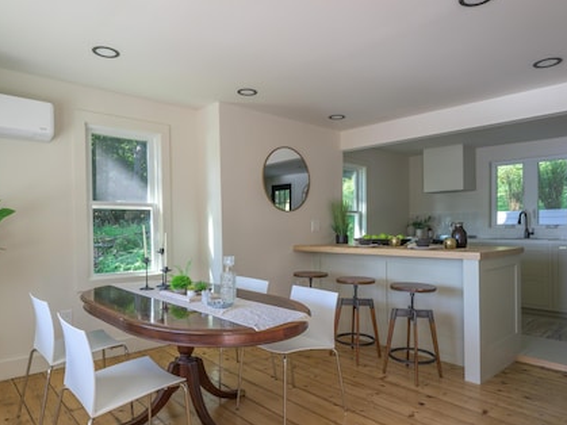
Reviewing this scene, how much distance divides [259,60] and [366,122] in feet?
6.76

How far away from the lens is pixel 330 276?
14.3 ft

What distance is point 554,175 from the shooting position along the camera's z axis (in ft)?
18.8

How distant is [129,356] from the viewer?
11.6 ft

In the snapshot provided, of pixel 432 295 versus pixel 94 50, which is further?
pixel 432 295

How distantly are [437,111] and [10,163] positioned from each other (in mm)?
3895

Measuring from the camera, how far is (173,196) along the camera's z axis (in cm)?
402

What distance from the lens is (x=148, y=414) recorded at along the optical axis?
7.25 feet

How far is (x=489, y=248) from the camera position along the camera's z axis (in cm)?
347

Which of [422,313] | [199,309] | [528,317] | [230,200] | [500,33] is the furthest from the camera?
[528,317]

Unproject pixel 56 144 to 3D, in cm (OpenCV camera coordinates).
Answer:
(-188, -56, 330)

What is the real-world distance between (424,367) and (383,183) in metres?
3.58

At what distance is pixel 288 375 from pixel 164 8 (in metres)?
2.57

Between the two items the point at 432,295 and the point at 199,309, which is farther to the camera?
the point at 432,295

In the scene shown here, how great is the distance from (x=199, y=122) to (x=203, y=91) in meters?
0.64

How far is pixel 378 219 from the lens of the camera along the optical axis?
6.32m

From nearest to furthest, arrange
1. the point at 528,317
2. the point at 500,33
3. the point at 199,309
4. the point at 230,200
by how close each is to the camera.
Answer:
the point at 199,309, the point at 500,33, the point at 230,200, the point at 528,317

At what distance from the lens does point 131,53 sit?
283cm

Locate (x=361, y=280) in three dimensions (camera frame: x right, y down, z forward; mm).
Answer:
(694, 616, 3602)

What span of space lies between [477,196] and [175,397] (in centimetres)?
545

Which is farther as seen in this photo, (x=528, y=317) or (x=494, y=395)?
(x=528, y=317)

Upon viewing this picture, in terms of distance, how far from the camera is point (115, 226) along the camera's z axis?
12.1 feet

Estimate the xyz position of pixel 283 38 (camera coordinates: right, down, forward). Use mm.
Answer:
(-5, -1095, 2656)
